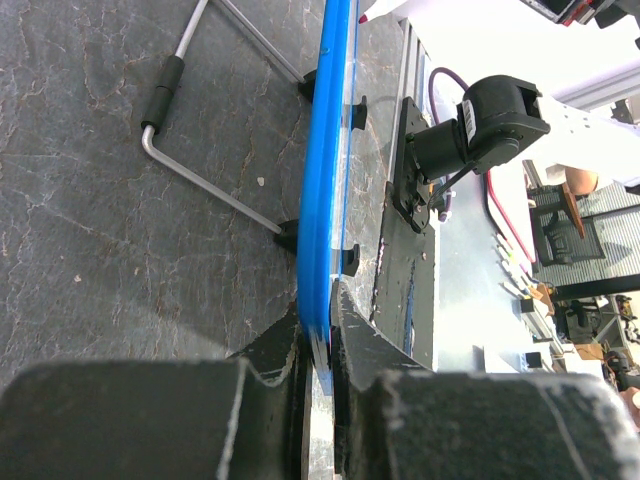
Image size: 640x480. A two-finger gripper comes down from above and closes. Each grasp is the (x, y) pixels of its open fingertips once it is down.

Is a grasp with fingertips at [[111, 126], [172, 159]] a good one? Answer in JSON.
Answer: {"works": false, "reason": "slips"}

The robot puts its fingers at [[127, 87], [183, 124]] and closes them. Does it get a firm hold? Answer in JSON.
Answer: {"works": true}

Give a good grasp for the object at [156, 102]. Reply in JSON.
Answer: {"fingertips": [[131, 81], [183, 118]]}

